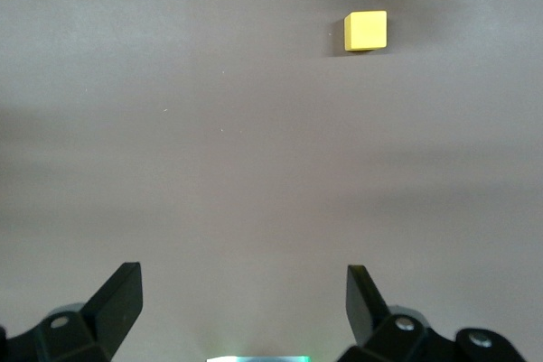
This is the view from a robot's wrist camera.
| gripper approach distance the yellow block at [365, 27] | 34 centimetres |
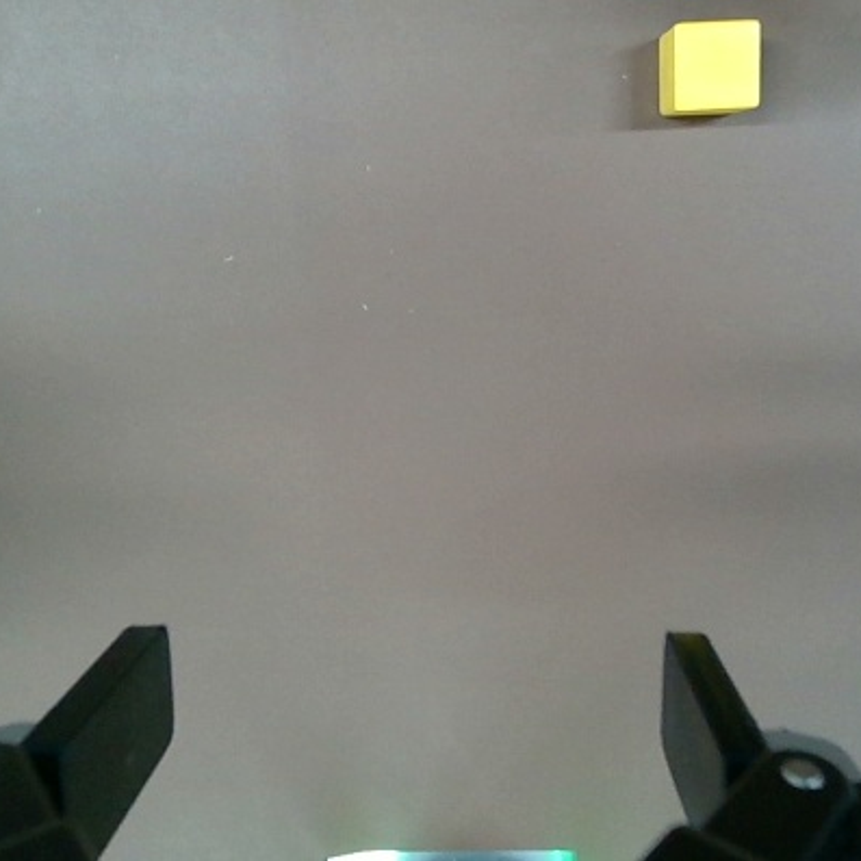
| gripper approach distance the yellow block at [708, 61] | 34 centimetres |
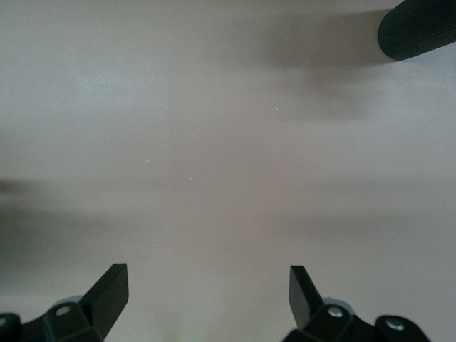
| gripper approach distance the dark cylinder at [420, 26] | 25 centimetres |
